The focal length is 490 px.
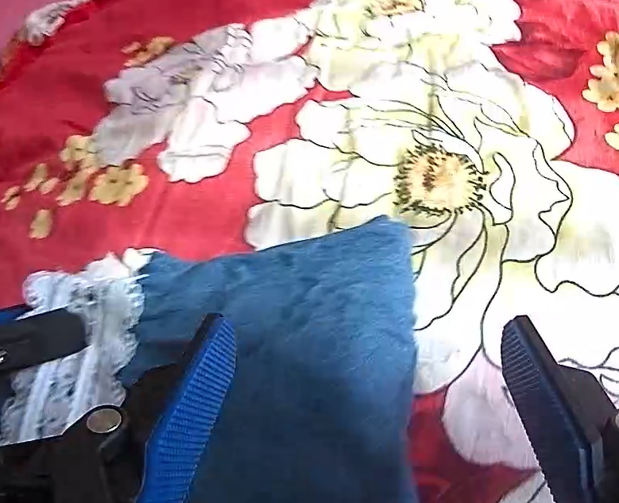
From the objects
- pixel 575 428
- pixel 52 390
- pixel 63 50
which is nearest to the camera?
pixel 575 428

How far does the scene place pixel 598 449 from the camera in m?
0.07

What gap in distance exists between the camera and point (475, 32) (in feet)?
0.83

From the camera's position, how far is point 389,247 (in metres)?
0.16

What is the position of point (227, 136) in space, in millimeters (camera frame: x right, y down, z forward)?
(-45, -62, 259)

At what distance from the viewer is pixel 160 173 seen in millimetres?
258

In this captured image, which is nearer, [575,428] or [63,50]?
[575,428]

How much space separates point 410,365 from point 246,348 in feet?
0.17

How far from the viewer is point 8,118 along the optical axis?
367 millimetres

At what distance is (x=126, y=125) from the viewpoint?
0.979ft

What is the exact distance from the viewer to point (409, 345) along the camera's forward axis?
5.49 inches

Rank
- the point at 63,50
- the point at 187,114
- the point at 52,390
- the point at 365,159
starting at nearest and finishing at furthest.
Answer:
1. the point at 52,390
2. the point at 365,159
3. the point at 187,114
4. the point at 63,50

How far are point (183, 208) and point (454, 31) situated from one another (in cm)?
18.6

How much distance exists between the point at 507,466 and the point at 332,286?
0.255 feet

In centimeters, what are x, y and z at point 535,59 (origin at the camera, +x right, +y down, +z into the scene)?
(12.1, -10.3, 22.9)

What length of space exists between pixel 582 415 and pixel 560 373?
0.01m

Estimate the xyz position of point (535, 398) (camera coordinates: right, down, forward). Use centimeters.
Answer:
(4.5, 3.1, 9.0)

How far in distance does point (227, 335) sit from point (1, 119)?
15.14 inches

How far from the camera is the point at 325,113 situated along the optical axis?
24.6 centimetres

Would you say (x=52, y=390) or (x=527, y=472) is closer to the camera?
(x=527, y=472)

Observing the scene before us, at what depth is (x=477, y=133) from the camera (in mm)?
210

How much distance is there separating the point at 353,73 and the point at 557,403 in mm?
223
